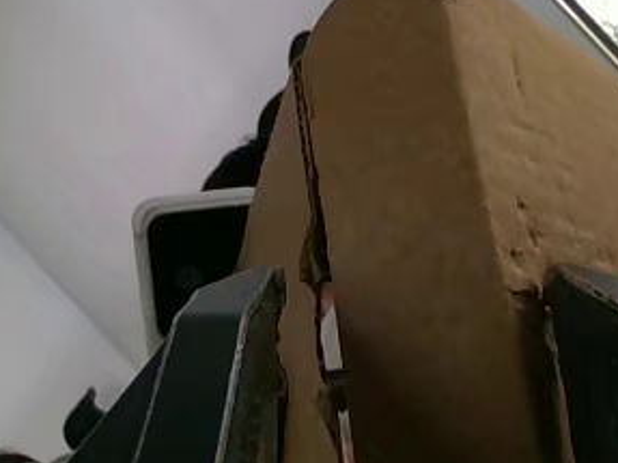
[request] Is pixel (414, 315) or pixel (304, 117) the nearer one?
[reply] pixel (414, 315)
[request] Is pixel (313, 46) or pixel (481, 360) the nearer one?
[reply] pixel (481, 360)
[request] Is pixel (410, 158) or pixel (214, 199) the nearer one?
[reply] pixel (410, 158)
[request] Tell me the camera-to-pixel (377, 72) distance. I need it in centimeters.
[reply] 11.2
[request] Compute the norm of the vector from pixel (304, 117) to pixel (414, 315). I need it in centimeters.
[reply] 3.6
